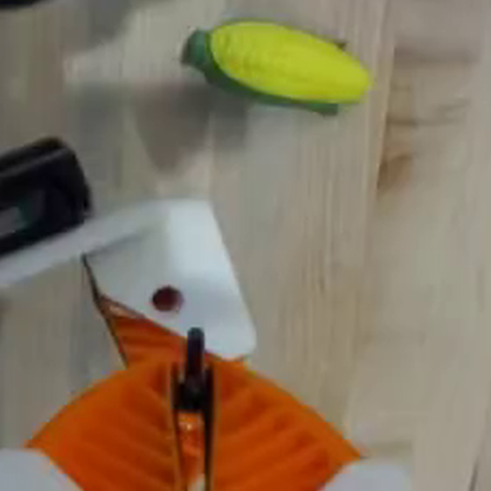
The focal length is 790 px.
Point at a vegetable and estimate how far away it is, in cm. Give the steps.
Location: (274, 65)
Edge pixels: (186, 40), (370, 89)
Apparent size = sqrt((370 - 186)^2 + (89 - 40)^2) = 190 px
True size ≈ 9.2 cm
Depth = focal length * true size / apparent size = 790 * 9.2 / 190 = 38.3 cm
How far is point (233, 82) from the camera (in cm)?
36.9
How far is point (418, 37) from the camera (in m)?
0.397
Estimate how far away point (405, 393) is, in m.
0.456
